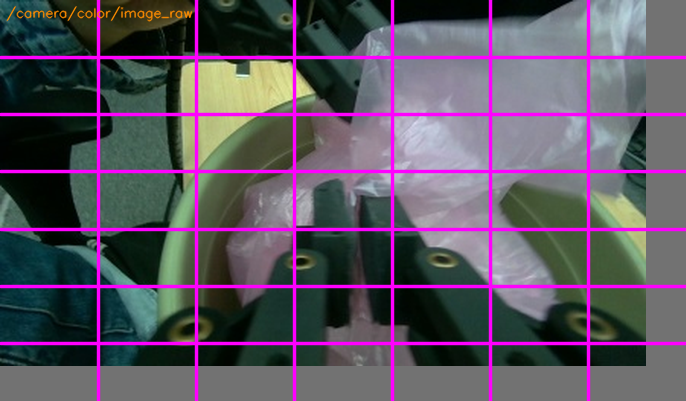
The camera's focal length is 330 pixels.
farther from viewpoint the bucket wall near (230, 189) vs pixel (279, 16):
The bucket wall near (230, 189).
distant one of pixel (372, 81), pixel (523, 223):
Pixel (523, 223).
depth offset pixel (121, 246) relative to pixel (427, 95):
28.1 centimetres.
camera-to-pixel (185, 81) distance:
48.4 centimetres.
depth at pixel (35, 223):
47.8 centimetres.
